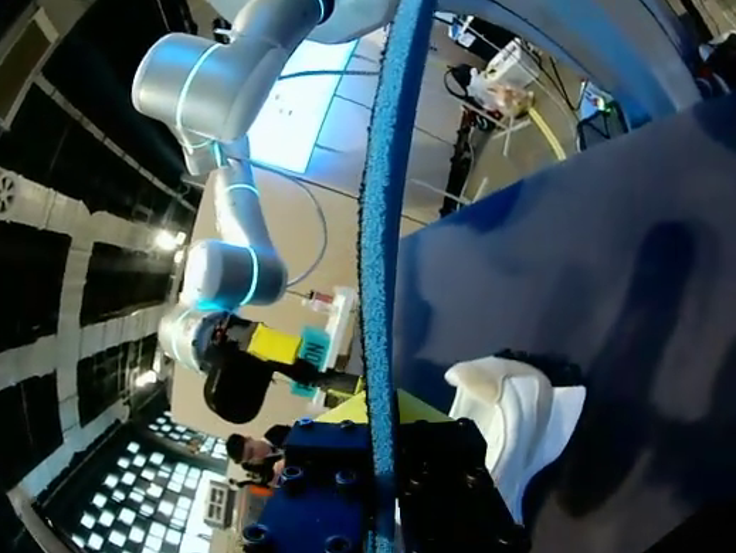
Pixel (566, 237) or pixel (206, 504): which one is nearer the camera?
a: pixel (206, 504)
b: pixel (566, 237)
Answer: b: pixel (566, 237)
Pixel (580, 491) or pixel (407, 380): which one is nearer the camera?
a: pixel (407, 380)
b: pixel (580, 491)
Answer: b: pixel (580, 491)
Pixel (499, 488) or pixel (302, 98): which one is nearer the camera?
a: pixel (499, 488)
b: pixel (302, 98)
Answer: a: pixel (499, 488)
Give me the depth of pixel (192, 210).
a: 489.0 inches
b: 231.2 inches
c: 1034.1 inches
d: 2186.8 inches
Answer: b: 231.2 inches
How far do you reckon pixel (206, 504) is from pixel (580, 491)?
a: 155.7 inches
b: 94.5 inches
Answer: a: 155.7 inches
